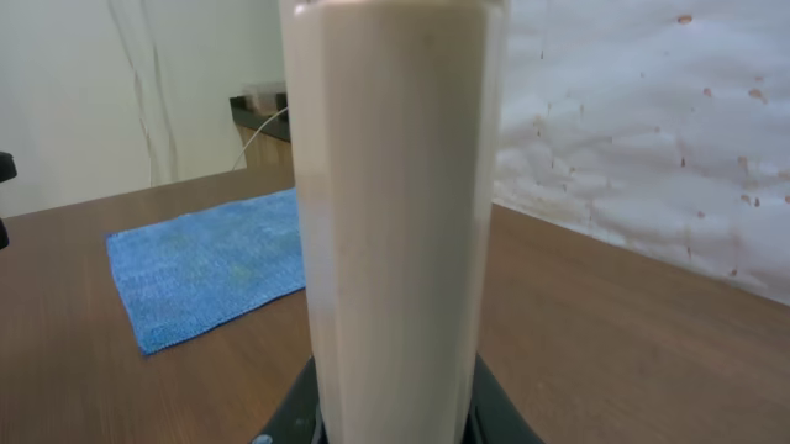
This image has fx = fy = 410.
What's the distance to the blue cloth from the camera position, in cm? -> 44.6 cm
